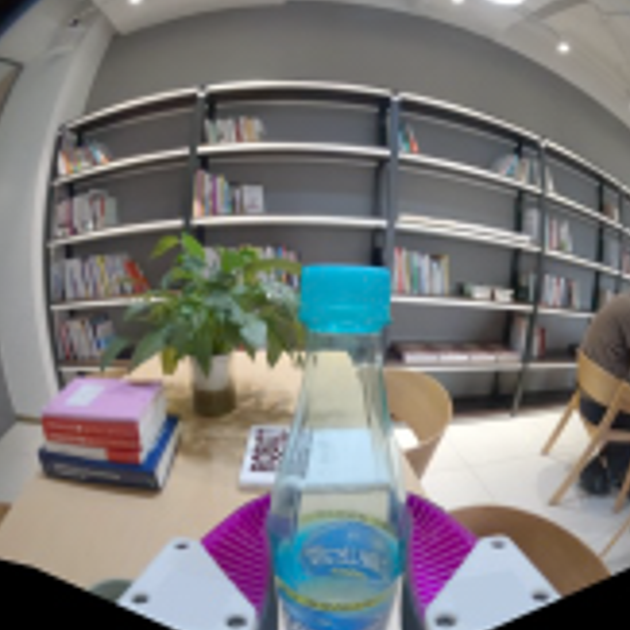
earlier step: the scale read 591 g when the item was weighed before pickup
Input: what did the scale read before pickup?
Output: 591 g
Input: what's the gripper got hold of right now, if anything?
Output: a clear capped bottle
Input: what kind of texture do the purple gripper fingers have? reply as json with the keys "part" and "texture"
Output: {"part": "purple gripper fingers", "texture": "ridged"}
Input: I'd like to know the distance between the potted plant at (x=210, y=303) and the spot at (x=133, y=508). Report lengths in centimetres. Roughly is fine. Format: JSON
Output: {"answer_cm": 34}
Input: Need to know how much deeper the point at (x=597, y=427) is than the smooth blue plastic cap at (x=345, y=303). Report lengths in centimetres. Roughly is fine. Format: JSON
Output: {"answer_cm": 96}
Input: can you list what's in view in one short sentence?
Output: there's a bottle, a potted plant, a stack of books, another book lying flat, a wooden table, chairs, a seated person and shelves of books.
